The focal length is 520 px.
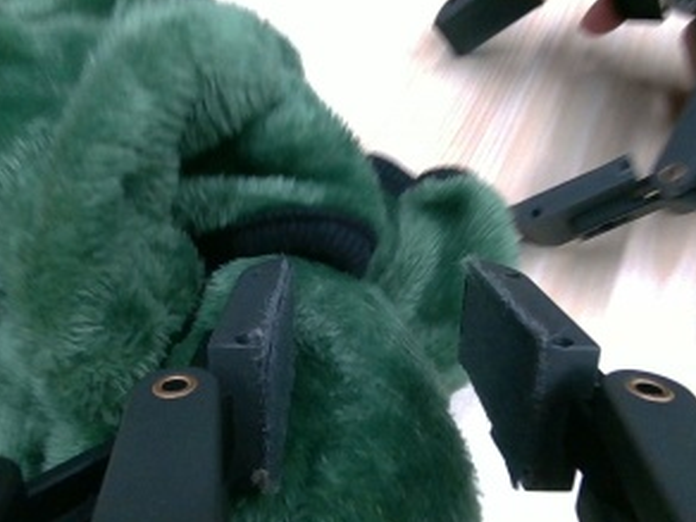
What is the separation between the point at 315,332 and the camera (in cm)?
9.2

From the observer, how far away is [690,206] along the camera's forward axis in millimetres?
150

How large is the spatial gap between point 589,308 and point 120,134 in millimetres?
155

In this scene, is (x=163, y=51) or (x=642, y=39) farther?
(x=642, y=39)

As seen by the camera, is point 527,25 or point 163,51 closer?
point 163,51

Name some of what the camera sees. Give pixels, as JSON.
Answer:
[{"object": "green fleece garment", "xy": [103, 199]}]

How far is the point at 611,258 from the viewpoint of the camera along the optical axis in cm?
18.7

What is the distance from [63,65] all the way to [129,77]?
4.5cm

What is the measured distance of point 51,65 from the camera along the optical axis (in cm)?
11.0

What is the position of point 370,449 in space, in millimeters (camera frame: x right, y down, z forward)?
(4, 31, 83)

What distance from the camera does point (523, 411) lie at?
7.7 centimetres

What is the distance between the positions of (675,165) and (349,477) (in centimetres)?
12.5

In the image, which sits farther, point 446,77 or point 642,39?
point 642,39

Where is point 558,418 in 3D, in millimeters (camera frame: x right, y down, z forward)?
(30, 22, 73)

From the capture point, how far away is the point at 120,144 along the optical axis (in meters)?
0.08

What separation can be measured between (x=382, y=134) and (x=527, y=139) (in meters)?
0.06

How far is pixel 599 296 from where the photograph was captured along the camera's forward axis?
0.18 metres

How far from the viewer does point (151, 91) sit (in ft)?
0.26
